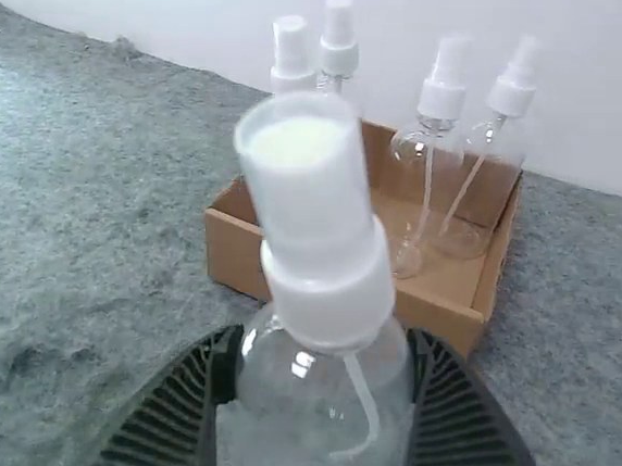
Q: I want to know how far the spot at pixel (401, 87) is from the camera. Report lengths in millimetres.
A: roughly 464 millimetres
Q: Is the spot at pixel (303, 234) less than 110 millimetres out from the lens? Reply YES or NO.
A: YES
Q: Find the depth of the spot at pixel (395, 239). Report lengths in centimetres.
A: roughly 35 centimetres
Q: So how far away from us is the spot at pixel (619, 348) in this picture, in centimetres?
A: roughly 28 centimetres
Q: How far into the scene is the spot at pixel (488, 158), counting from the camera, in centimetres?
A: roughly 32 centimetres
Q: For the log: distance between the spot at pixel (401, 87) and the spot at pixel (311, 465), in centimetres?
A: roughly 41 centimetres
